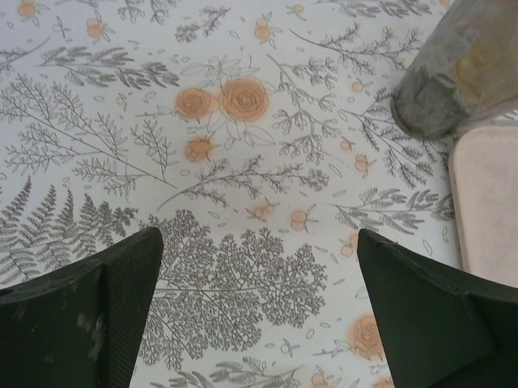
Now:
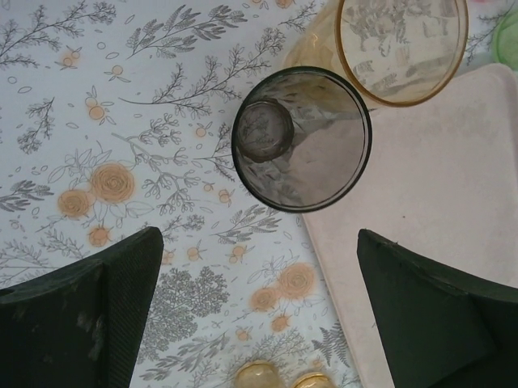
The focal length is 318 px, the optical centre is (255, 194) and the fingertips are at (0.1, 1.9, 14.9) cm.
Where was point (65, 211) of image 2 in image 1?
[180, 107]
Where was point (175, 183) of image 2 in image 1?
[310, 126]
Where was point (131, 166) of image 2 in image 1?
[271, 91]
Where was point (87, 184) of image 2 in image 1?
[218, 90]
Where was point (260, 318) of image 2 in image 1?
[356, 369]
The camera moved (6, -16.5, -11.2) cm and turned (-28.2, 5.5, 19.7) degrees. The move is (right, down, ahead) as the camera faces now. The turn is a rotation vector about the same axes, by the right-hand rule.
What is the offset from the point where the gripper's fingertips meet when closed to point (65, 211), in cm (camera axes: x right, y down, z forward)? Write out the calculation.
Match in image 1: (180, 107)
Lens distortion: small
Corrected for the turn = (180, 107) rotated by (28.2, -5.5, -19.7) degrees = (52, -58)
Parallax in y = -58 - 211 = -269 px
Pixels from centre = -58 - 194 = -252 px
Depth = (focal length × move down - pixels from centre × move ahead) / parallax = (318 × (-16.5) - (-252) × (-11.2)) / (-269) = (-5247 - 2822.4) / (-269) = -8069.4 / (-269) = 30.0 cm
Right of the camera ≈ -18.1 cm
Down from the camera ≈ 1.6 cm
From the fingertips = (right, down, depth) - fingertips = (-18.1, 1.6, 30.0) - (0.1, 1.9, 14.9) = (-18.2, -0.3, 15.1) cm
Between the fingers? no
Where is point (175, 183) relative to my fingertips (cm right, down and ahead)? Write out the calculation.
Match in image 1: (310, 126)
Lens distortion: small
Corrected for the turn = (310, 126) rotated by (28.2, -5.5, -19.7) degrees = (225, -85)
Parallax in y = -85 - 183 = -268 px
Pixels from centre = -85 - 194 = -279 px
Depth = (focal length × move down - pixels from centre × move ahead) / parallax = (318 × (-16.5) - (-279) × (-11.2)) / (-268) = (-5247 - 3124.8) / (-268) = -8371.8 / (-268) = 31.2 cm
Right of the camera = (x - centre x) × depth / focal length = (175 - 255) × 31.2 / 318 = -7.8 cm
Down from the camera = (y - centre y) × depth / focal length = (183 - 194) × 31.2 / 318 = -1.1 cm
From the fingertips = (right, down, depth) - fingertips = (-7.8, -1.1, 31.2) - (0.1, 1.9, 14.9) = (-7.9, -3.0, 16.3) cm
Between the fingers? no
